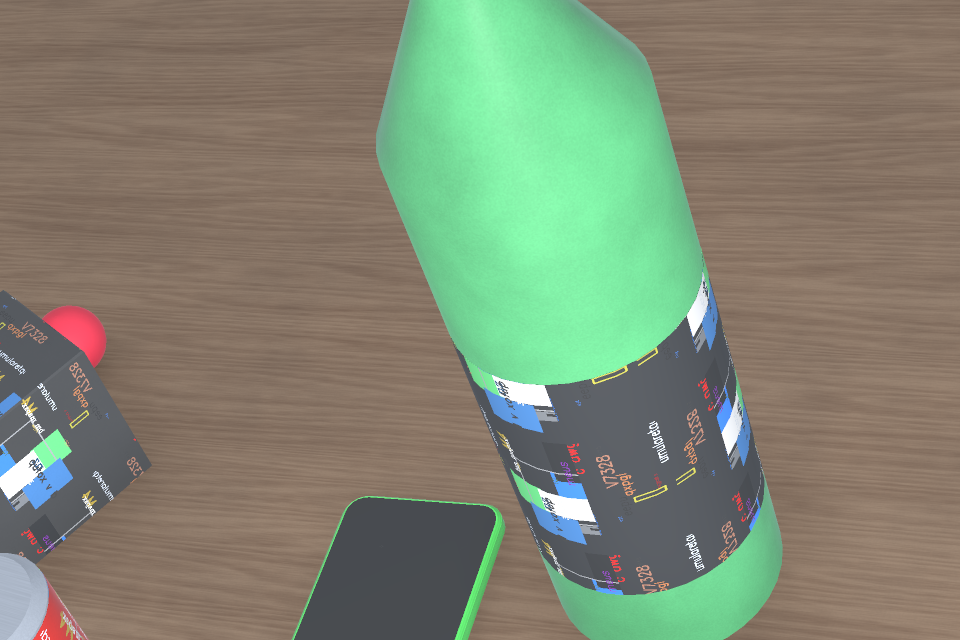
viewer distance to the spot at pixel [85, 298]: 1.011 metres
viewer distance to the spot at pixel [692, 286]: 0.681 metres
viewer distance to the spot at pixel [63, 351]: 0.873 metres
